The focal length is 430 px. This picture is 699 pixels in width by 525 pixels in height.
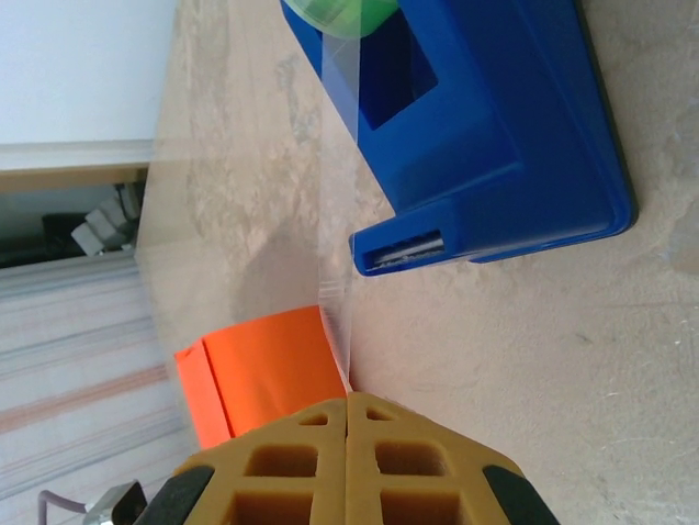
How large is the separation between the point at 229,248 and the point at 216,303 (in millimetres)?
95

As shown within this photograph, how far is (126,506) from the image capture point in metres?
0.334

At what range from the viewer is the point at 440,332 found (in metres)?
0.201

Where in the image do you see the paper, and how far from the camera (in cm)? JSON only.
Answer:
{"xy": [263, 367], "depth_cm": 24.5}

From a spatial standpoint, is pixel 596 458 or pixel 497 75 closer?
pixel 497 75

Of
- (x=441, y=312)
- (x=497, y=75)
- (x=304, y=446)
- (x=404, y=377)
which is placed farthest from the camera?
(x=404, y=377)

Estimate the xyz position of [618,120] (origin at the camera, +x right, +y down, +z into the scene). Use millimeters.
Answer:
(78, -41, 125)

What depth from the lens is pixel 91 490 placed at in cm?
75.5

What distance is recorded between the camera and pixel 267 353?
0.248 metres

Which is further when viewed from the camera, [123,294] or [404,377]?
[123,294]

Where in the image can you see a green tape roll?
[345,13]

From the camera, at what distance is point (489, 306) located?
0.576ft

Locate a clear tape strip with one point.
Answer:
(340, 312)

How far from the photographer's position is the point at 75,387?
2.616 ft

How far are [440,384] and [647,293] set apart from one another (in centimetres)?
10.5

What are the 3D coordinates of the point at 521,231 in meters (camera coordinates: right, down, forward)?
(0.041, -0.007, 0.103)

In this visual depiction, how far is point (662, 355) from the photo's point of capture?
12.7cm

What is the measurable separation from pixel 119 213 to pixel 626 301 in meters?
3.156

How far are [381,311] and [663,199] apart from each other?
143 millimetres

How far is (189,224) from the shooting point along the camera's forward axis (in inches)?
20.21

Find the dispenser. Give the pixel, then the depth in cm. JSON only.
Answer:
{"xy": [504, 143], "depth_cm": 10.5}
